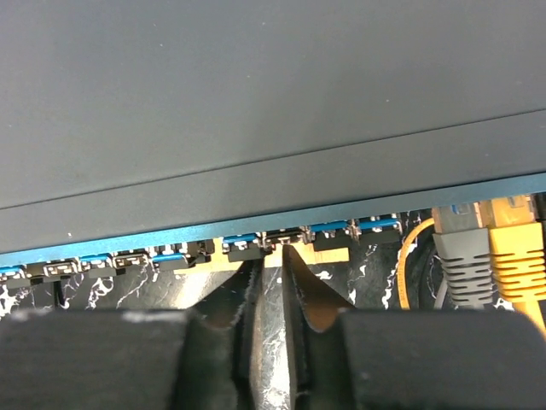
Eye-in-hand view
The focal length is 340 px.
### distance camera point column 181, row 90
105 millimeters

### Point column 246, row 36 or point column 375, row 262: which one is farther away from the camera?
point column 375, row 262

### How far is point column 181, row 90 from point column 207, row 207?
38 millimeters

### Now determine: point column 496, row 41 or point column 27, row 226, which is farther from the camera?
point column 27, row 226

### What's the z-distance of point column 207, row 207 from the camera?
102 millimeters

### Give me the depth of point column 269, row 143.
99 millimeters

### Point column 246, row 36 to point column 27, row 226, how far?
98 millimeters

